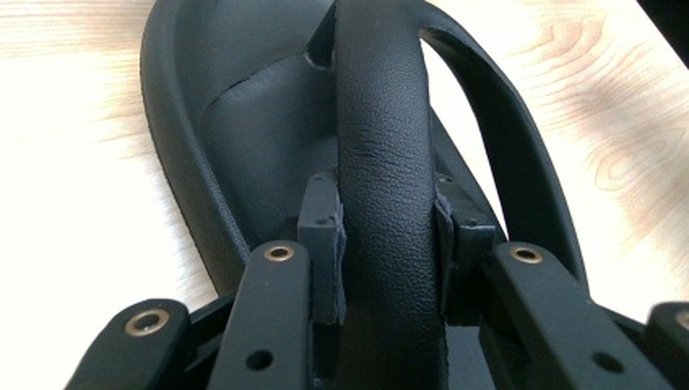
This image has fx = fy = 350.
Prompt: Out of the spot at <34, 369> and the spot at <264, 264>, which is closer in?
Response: The spot at <264, 264> is nearer the lens.

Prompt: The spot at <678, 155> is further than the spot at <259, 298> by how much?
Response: My estimate is 24.3 centimeters.

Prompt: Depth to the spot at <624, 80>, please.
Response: The camera is 31.7 centimeters from the spot at <624, 80>.

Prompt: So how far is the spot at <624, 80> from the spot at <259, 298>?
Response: Approximately 39.1 centimeters.

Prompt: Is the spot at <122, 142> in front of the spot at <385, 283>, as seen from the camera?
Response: no

